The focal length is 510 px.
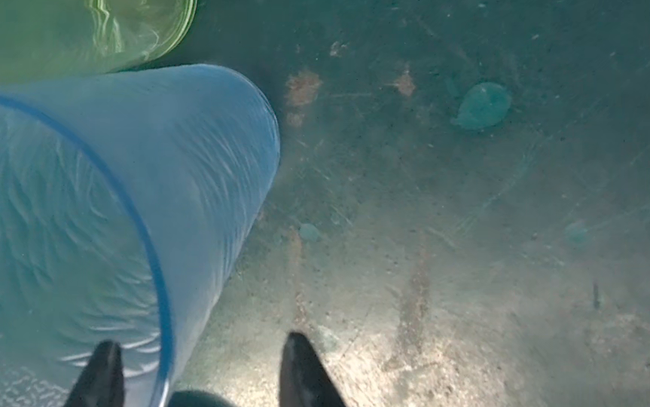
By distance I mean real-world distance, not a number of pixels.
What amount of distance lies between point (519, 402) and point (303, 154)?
0.401 ft

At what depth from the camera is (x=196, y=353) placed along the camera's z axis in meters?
0.269

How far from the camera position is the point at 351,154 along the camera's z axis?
22.7cm

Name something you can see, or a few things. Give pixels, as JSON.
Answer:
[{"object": "tall blue glass", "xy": [57, 224]}]

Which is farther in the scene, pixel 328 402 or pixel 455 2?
pixel 455 2

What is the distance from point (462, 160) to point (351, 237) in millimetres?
54

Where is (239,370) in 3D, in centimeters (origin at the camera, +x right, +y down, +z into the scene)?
(-4.4, 7.4, 26.8)

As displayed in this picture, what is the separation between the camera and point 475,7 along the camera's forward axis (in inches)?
8.01

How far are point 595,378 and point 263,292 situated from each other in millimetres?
127

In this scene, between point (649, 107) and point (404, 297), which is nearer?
point (649, 107)

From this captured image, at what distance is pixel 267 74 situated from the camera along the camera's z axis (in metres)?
0.221

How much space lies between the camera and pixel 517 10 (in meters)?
0.202

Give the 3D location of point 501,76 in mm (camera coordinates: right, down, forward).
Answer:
(64, -47, 210)

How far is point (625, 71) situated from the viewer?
0.205 metres

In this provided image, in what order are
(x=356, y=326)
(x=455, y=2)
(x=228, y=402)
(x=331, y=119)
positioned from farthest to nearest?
1. (x=228, y=402)
2. (x=356, y=326)
3. (x=331, y=119)
4. (x=455, y=2)

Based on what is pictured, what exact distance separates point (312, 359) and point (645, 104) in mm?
169

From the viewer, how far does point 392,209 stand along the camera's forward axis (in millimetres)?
232

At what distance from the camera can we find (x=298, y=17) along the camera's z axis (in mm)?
212
